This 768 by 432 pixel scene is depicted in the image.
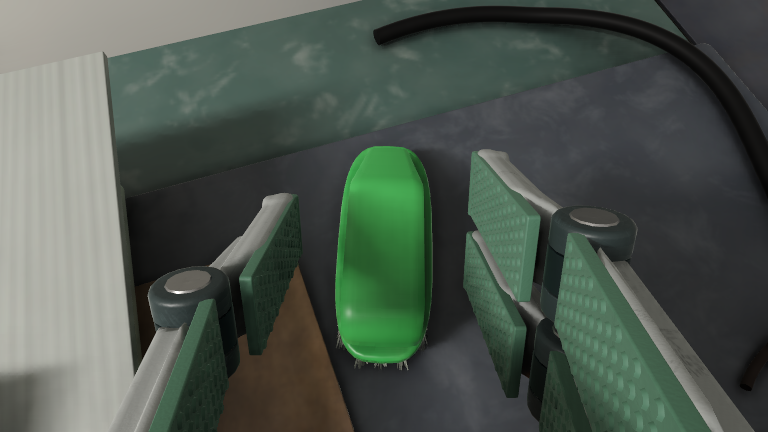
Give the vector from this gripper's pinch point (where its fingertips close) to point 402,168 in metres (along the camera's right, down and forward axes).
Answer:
(0.009, -0.035, 0.066)

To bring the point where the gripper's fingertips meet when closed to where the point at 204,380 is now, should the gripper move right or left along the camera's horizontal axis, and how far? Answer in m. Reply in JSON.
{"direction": "left", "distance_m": 0.038}

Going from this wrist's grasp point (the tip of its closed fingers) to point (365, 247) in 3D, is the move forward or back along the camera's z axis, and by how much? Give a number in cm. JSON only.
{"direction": "forward", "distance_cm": 3.6}

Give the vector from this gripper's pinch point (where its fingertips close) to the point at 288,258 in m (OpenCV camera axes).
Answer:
(-0.035, 0.004, -0.001)

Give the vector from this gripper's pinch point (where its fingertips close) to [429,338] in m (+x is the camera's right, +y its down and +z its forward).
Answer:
(0.023, 0.053, 0.074)

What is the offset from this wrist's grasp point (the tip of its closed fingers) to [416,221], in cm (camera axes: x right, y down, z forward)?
(1.5, -0.9, 4.2)

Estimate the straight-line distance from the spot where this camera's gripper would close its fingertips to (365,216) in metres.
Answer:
0.045

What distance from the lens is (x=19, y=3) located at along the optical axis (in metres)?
0.470

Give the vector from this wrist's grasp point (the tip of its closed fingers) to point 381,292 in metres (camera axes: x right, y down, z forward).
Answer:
(-0.001, 0.021, 0.027)

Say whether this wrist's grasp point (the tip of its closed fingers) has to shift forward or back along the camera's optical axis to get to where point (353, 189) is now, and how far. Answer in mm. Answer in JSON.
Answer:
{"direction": "forward", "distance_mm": 51}

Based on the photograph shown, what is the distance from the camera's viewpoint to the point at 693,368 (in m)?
0.077

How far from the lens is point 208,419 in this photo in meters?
0.106

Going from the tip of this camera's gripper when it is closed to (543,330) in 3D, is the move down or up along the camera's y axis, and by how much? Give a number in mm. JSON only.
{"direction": "down", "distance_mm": 20}

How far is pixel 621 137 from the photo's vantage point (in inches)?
12.09

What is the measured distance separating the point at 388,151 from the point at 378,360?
0.109 metres

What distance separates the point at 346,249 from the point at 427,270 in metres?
0.045

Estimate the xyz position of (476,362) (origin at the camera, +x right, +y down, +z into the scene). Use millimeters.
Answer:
(47, 75, 244)

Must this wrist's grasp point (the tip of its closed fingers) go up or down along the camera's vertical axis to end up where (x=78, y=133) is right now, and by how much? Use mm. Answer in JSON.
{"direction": "up", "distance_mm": 45}

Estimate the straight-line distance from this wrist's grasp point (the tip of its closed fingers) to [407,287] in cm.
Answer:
3.5

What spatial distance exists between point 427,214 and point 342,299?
0.071 meters
